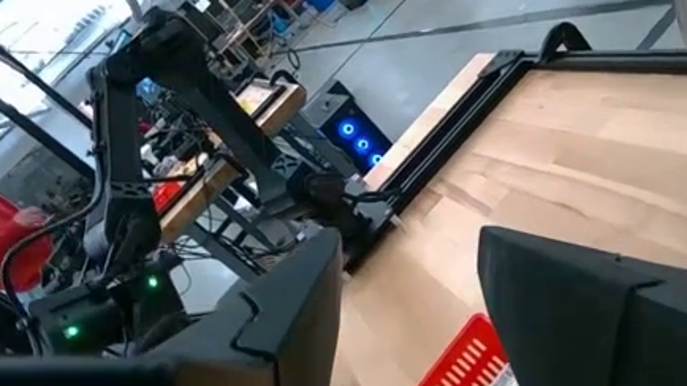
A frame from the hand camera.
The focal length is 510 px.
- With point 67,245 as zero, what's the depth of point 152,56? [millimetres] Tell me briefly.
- Just about -1220 millimetres.
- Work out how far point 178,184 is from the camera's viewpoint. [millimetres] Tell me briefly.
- 2038 millimetres, roughly.
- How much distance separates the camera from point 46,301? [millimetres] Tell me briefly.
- Approximately 480 millimetres.
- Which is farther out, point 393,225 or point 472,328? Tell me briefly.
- Probably point 393,225.
